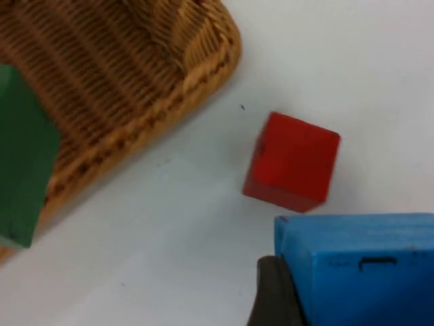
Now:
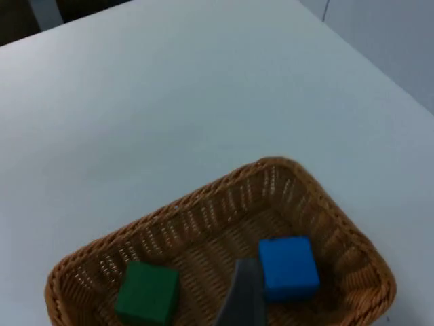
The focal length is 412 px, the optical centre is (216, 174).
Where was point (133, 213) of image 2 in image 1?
out of view
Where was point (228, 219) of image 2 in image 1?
out of view
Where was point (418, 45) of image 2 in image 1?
out of view
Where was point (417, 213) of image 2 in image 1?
out of view
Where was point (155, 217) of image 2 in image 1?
out of view
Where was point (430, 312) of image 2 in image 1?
[301, 94]
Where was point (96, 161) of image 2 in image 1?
out of view
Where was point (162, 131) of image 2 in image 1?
out of view
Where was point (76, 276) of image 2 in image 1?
out of view
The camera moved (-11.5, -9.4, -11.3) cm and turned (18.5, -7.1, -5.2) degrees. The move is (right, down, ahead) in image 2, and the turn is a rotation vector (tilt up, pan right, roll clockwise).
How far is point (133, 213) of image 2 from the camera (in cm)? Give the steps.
Match in image 1: out of view, so can't triangulate
Depth: about 49.4 cm
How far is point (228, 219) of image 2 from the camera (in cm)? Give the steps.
Match in image 1: out of view, so can't triangulate
Depth: about 47.6 cm
